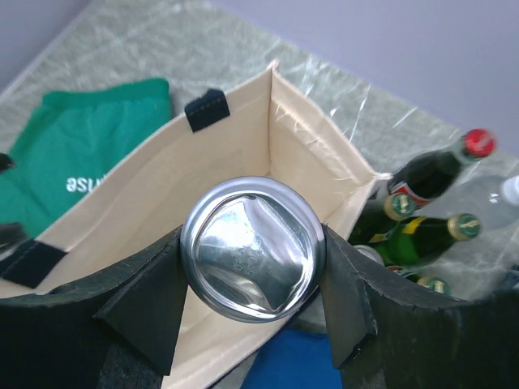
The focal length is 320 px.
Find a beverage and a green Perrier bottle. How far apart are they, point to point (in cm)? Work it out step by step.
Beverage: pixel (430, 173), depth ~ 34.3 cm
Green Perrier bottle: pixel (420, 239), depth ~ 38.2 cm
Difference in the image plane ~ 7.7 cm
Depth difference = 38.2 - 34.3 = 3.9 cm
Straight-line distance = sqrt(difference in the image plane**2 + depth difference**2) = sqrt(7.7**2 + 3.9**2) = 8.6 cm
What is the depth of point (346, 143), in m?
0.261
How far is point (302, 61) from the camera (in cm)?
59.4
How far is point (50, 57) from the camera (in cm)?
58.0
